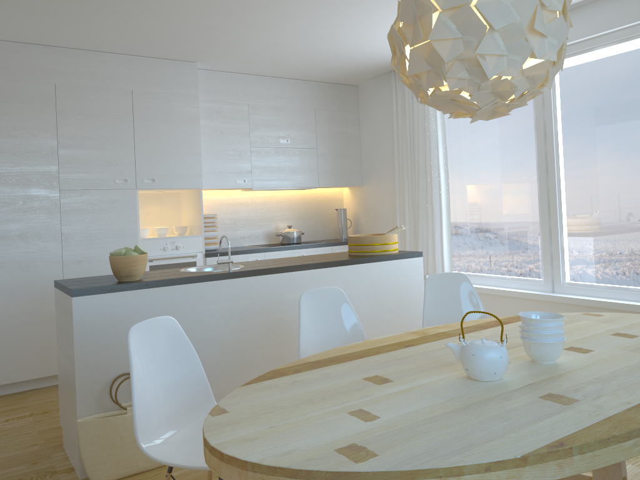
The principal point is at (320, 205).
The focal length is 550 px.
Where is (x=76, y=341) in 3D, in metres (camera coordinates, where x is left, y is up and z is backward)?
(1.22, -0.68, -2.77)

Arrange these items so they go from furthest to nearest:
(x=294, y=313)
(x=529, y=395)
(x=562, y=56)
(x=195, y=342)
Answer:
(x=294, y=313), (x=195, y=342), (x=562, y=56), (x=529, y=395)

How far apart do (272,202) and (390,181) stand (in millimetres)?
1322

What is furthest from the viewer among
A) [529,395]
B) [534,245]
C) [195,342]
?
[534,245]

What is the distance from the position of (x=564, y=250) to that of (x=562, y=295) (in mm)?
354

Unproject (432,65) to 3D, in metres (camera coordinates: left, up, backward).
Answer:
(-0.38, 0.47, -1.86)

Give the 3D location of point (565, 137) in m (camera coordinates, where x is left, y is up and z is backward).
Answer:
(-1.92, 0.53, -4.32)

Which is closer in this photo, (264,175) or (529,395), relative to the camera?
(529,395)

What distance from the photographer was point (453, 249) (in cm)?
533

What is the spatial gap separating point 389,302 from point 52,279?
263 cm

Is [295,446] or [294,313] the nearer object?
[295,446]

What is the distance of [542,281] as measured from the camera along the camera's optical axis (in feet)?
14.8

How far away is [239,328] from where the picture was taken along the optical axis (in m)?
3.26

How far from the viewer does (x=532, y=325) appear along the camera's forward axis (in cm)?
188

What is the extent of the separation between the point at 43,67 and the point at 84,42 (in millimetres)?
381

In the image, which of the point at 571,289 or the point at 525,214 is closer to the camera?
the point at 571,289

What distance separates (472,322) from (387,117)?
366 cm

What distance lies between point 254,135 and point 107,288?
2984 millimetres

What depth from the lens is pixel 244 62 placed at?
16.9 ft

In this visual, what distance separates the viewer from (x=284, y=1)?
372cm

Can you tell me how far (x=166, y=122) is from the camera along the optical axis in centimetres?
490

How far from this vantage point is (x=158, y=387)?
207 cm

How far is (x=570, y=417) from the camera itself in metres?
1.41
